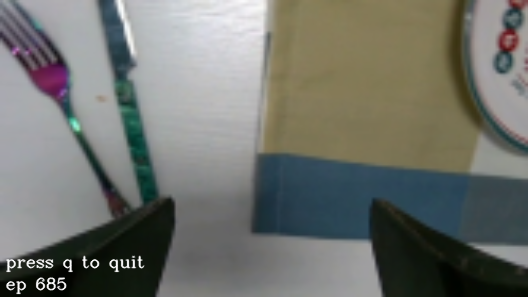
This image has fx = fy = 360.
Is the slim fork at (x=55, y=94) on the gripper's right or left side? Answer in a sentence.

The slim fork at (x=55, y=94) lies to the gripper's left.

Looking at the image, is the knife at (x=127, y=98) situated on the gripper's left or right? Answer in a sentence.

With the gripper as reference, the knife at (x=127, y=98) sits to the left.

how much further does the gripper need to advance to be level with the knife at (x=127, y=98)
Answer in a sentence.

The approach-axis offset between the TCP and the knife at (x=127, y=98) is 11.3cm.

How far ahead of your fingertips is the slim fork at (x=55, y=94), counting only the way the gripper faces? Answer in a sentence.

The slim fork at (x=55, y=94) lies ahead of the gripper tips, along the gripper axis, by 10.9cm.

